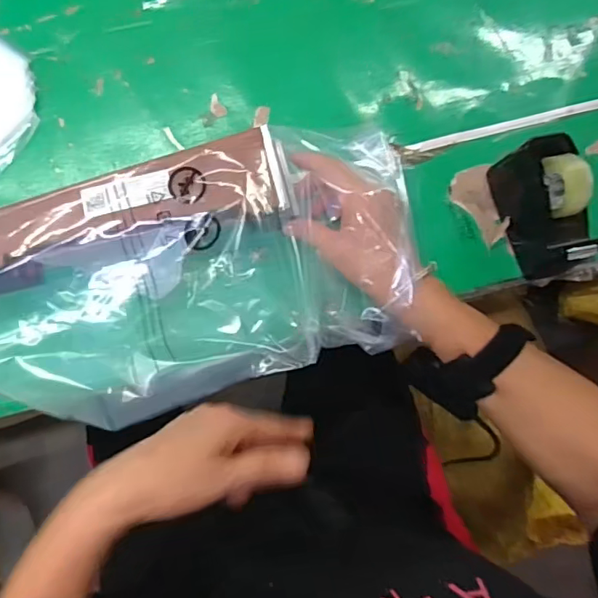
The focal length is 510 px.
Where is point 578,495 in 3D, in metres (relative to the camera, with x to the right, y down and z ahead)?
(0.180, 0.131, 0.372)

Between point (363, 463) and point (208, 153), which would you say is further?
point (363, 463)

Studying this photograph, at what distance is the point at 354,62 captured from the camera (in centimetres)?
55.1

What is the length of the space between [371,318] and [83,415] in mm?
250

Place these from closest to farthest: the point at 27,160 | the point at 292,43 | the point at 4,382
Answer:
the point at 4,382 < the point at 27,160 < the point at 292,43

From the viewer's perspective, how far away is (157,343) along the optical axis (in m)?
0.417

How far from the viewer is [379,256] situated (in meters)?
0.430

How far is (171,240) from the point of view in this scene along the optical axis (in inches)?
17.30

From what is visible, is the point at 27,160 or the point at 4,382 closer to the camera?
the point at 4,382

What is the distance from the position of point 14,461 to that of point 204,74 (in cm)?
84.3

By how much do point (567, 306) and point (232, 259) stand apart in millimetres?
766

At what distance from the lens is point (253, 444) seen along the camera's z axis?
0.348 metres

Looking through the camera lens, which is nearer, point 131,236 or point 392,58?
point 131,236

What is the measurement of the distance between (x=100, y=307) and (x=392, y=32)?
0.408m

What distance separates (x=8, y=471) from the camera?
3.072ft

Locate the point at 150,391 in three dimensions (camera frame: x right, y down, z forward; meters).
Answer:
(-0.125, 0.077, 0.409)

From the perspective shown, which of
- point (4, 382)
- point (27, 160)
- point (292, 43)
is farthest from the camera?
point (292, 43)

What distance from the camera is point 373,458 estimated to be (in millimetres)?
530

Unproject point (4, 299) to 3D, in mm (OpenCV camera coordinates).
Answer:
(-278, 0, 445)

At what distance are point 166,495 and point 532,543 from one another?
64.6 centimetres

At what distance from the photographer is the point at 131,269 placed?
1.425ft

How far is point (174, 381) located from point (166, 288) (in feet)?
0.268

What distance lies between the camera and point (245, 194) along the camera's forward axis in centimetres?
44.7
